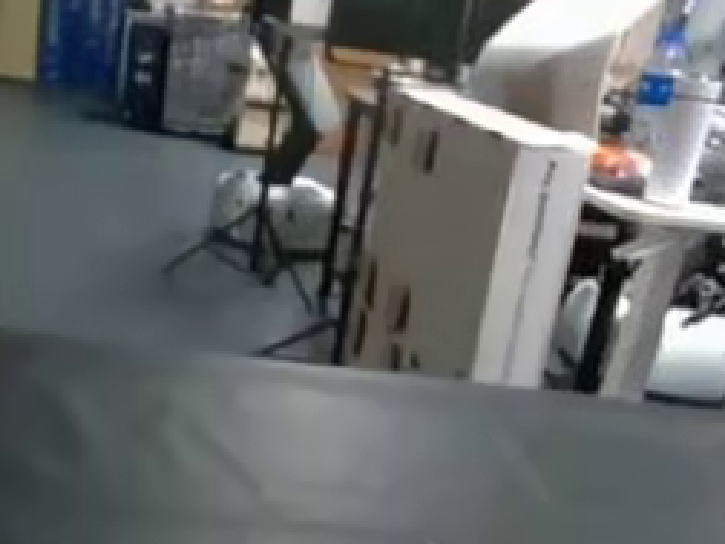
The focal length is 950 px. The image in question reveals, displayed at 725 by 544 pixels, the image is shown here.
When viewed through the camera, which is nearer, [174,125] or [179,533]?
[179,533]

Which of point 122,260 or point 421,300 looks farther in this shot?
point 122,260

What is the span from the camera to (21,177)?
14.368ft

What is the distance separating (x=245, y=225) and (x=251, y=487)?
3438 mm

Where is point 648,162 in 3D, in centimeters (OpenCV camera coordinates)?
(46.3, -17.6, 166.8)

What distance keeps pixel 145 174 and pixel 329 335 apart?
227.9 centimetres

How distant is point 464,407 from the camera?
628 millimetres

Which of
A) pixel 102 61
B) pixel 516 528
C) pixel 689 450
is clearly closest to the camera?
pixel 516 528

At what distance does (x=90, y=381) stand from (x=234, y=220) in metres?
3.295

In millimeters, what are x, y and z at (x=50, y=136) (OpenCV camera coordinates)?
(-1821, -791, 5368)

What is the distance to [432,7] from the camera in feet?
7.164

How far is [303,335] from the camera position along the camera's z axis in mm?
2905

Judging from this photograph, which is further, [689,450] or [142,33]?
[142,33]

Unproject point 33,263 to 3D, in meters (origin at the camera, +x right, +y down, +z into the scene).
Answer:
(-1.168, -0.034, 3.231)

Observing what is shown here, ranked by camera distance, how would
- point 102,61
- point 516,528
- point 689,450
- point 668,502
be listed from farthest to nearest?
point 102,61, point 689,450, point 668,502, point 516,528

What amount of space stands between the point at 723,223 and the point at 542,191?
0.298 m

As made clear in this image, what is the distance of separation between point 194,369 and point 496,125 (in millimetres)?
1012

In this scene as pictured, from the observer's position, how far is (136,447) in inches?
19.43

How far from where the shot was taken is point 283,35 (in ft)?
11.426

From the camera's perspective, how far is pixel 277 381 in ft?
2.007

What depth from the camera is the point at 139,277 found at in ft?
10.837

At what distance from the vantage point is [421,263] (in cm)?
170.1

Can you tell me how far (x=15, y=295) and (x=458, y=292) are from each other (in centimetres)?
185.5
